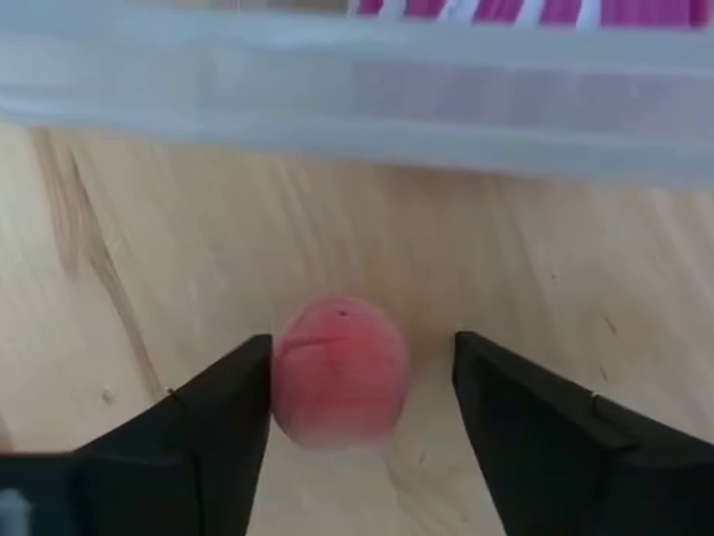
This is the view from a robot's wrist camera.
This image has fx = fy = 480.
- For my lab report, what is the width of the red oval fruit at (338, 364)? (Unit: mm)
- Probably around 25 millimetres.
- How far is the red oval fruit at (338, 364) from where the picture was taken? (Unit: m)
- Looks like 0.088 metres.
